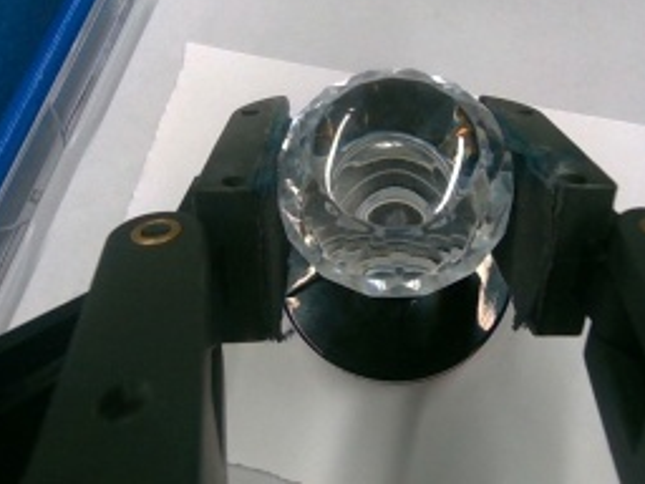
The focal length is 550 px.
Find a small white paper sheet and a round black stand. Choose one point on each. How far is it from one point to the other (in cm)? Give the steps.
Small white paper sheet: pixel (497, 422), depth ≈ 12.2 cm
Round black stand: pixel (389, 339), depth ≈ 10.9 cm
Offset in the image plane ≈ 3.4 cm
Depth offset = 12.2 - 10.9 = 1.3 cm
Distance = √(offset in the image plane² + depth offset²) = √(3.4² + 1.3²) = 3.6 cm
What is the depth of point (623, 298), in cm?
7.3
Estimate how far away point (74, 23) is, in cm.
15.2
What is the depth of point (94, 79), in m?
0.16
